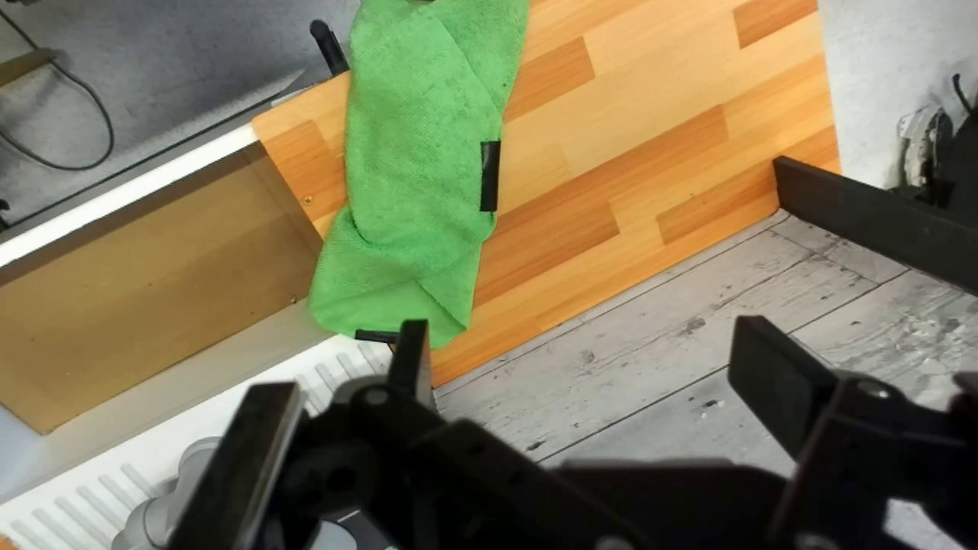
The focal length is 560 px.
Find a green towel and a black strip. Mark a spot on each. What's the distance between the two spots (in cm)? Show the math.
Green towel: at (436, 50), depth ~ 35.1 cm
Black strip: at (898, 226), depth ~ 33.8 cm
Difference across the image ~ 30.1 cm
Depth difference = 35.1 - 33.8 = 1.3 cm
Distance = sqrt(difference across the image**2 + depth difference**2) = sqrt(30.1**2 + 1.3**2) = 30.1 cm
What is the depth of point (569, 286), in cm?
44.7
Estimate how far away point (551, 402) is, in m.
0.384
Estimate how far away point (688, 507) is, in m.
0.087
